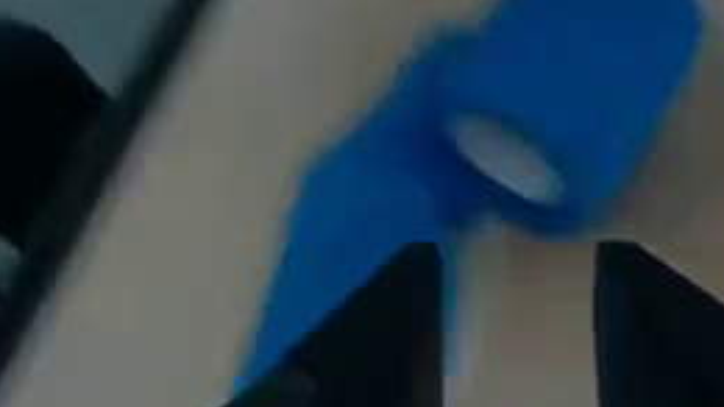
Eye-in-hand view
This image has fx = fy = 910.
Operator: Find how much deeper the roll at pixel (566, 76) is than the surface at (633, 257) in this image.
A) 158mm
B) 87mm
Robot: B) 87mm
Operator: Find how much deeper the surface at (126, 221) is than the surface at (691, 20) in this image.
A) 97mm
B) 63mm
C) 41mm
D) 149mm
Robot: B) 63mm
Operator: Find how much deeper the surface at (165, 157) is than the surface at (580, 296) in this image.
A) 153mm
B) 71mm
C) 104mm
D) 49mm
Robot: B) 71mm
Operator: Quick one: depth of the surface at (708, 188)?
A) 141mm
B) 203mm
Robot: B) 203mm
Operator: depth of the surface at (666, 132)
A) 215mm
B) 136mm
Robot: A) 215mm
Operator: If you measured straight from the surface at (165, 157) to the surface at (708, 188) with a ruler, what would you get?
A) 153mm
B) 254mm
Robot: A) 153mm
